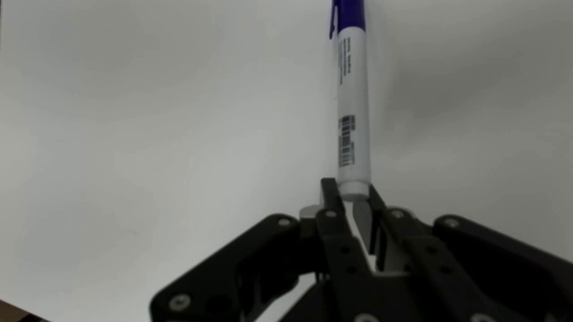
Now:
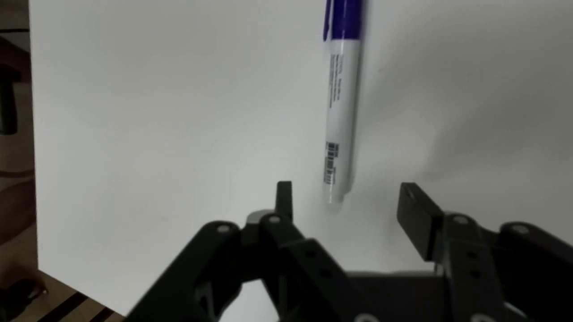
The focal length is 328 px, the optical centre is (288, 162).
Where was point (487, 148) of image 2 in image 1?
[420, 166]
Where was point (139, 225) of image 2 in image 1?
[104, 241]
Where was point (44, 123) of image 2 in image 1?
[7, 139]
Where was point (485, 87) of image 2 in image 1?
[417, 117]
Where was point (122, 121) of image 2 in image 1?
[93, 139]
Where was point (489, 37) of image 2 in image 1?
[419, 78]
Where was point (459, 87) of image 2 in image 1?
[397, 116]
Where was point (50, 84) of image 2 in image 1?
[18, 101]
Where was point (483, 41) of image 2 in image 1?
[414, 81]
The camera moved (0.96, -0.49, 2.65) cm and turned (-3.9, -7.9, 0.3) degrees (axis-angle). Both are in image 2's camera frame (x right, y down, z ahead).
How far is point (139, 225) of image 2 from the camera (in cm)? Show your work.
In image 1: (104, 241)
Lens distortion: small
With the camera's turn undone = (104, 241) rotated by (3.9, 7.9, -0.3) degrees = (162, 214)
Shift in x = 162 − 139 = 23 px
Pixels from centre = 162 − 288 = -126 px
Depth = (focal length × move right − pixels from centre × move ahead) ÷ shift = (328 × 0.96 − (-126) × 2.65) ÷ 23 = (314.88 − (-333.9)) ÷ 23 = 648.78 ÷ 23 = 28.2 cm
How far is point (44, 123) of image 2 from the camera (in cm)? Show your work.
In image 1: (7, 139)
Lens distortion: small
With the camera's turn undone = (7, 139) rotated by (3.9, 7.9, -0.3) degrees = (76, 121)
Shift in x = 76 − 44 = 32 px
Pixels from centre = 76 − 288 = -212 px
Depth = (focal length × move right − pixels from centre × move ahead) ÷ shift = (328 × 0.96 − (-212) × 2.65) ÷ 32 = (314.88 − (-561.8)) ÷ 32 = 876.68 ÷ 32 = 27.4 cm
